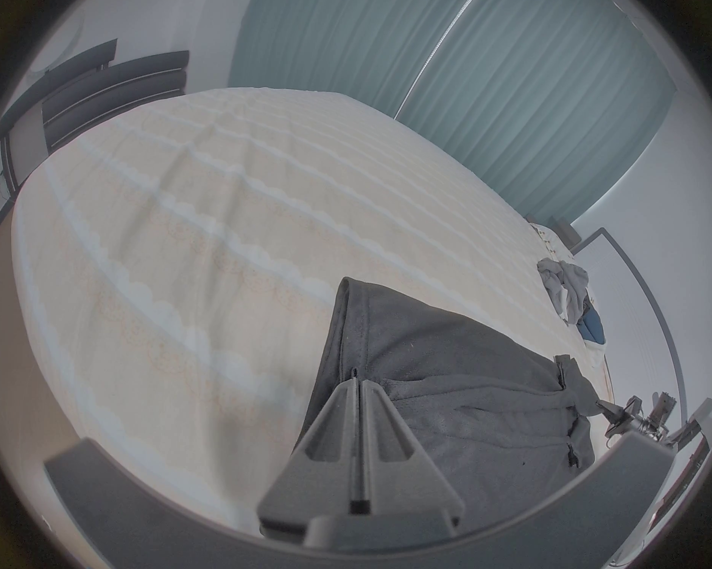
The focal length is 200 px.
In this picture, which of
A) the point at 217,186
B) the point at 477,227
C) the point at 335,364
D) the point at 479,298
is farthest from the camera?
the point at 477,227

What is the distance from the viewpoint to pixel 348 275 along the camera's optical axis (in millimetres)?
167

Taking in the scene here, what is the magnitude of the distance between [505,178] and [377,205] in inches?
63.96

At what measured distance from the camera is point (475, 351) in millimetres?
170

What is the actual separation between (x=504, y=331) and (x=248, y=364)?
0.970 feet

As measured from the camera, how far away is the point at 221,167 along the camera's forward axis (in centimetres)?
17.2

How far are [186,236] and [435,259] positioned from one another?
0.858ft

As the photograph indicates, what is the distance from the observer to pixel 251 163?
0.19 meters

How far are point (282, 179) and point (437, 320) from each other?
0.729 feet

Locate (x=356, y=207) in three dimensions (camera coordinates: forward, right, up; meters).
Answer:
(0.226, 0.001, 0.093)

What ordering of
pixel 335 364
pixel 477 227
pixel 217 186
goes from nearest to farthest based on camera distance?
1. pixel 335 364
2. pixel 217 186
3. pixel 477 227

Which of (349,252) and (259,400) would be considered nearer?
(259,400)

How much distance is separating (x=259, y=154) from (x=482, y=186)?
1000 millimetres

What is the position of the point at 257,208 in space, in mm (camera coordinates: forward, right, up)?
(164, -91, 71)

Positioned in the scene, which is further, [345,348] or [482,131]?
[482,131]

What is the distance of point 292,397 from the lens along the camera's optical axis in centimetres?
10.2

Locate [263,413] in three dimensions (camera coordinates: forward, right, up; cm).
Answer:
(9.1, -5.1, -7.2)

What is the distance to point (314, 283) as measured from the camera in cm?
14.9

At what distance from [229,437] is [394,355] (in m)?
0.12

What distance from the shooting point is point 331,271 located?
0.530 feet

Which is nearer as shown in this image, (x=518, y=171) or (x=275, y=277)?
(x=275, y=277)

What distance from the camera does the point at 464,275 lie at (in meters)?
0.25

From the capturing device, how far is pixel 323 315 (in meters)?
0.14
